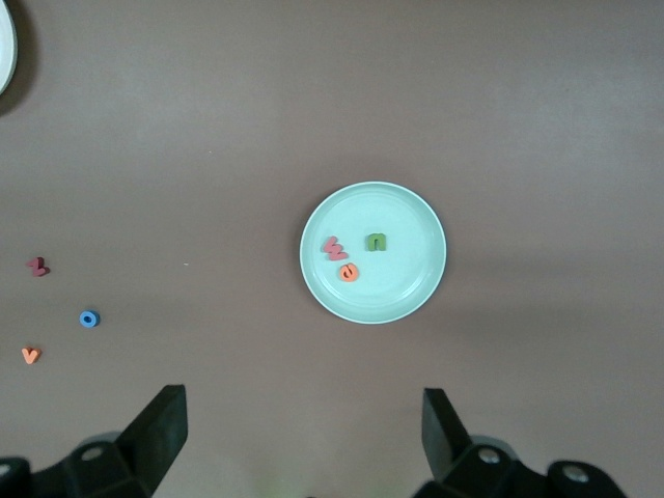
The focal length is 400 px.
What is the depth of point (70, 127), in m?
0.54
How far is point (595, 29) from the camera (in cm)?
50.4
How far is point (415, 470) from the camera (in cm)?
64.5
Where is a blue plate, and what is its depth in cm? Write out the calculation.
Position in the image: (399, 275)
Opposite edges: (300, 252), (445, 252)
Size in pixels = 445 - 300 = 145 px
True size ≈ 19.7 cm
Distance from the camera = focal length * true size / size in pixels = 400 * 19.7 / 145 = 54.3 cm
